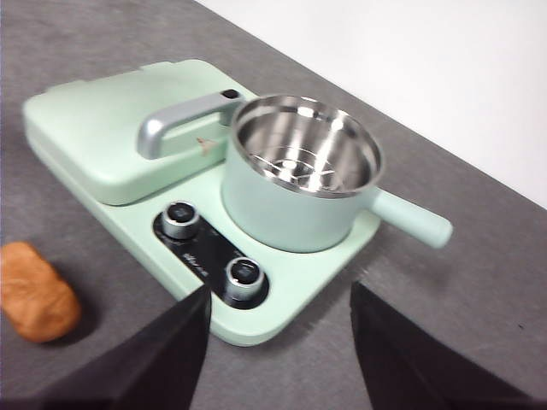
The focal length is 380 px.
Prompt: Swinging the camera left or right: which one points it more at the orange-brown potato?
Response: left

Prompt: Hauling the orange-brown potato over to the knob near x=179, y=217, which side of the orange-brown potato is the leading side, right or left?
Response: right

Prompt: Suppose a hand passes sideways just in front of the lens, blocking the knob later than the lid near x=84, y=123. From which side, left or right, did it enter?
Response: left

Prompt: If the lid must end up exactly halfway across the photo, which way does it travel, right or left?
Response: right

